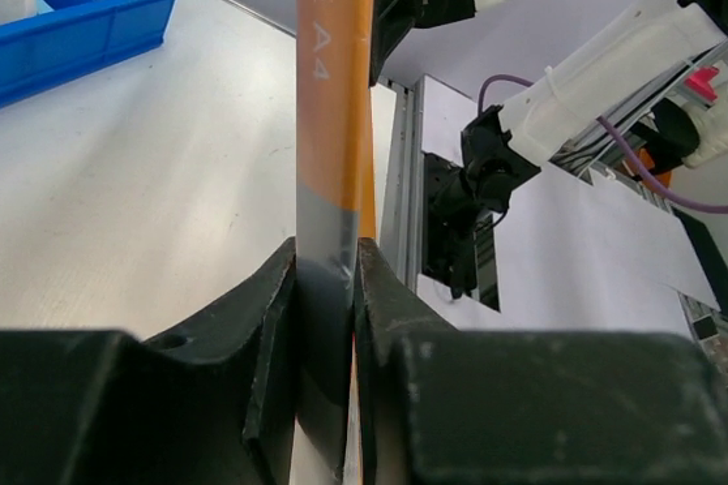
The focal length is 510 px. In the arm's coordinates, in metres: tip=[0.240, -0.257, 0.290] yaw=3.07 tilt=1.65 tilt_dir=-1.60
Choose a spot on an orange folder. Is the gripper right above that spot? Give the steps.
Orange folder: at (335, 68)
Going straight down, the gripper lands at: (147, 484)
Offset right in the image ≈ -0.027 m, ignoring height (the point only appears right of the landing spot because of the viewpoint)
Offset up in the image ≈ -0.008 m, ignoring height (the point only appears above the landing spot because of the viewpoint)
Image right, in the arm's axes = (cos(yaw), sin(yaw)) = (cos(3.07), sin(3.07)) = (-0.997, 0.072)
Image up, in the arm's axes = (-sin(yaw), cos(yaw)) = (-0.072, -0.997)
Move = offset right × image right + offset up × image up = -0.027 × (-0.997, 0.072) + (-0.008) × (-0.072, -0.997) = (0.027, 0.006) m
Target = tip + move = (0.240, -0.257) + (0.027, 0.006) = (0.267, -0.251) m
Distance to move = √(0.027² + 0.006²) = 0.028 m
Lined up (within 0.02 m)? 0.028 ≥ 0.02, so no
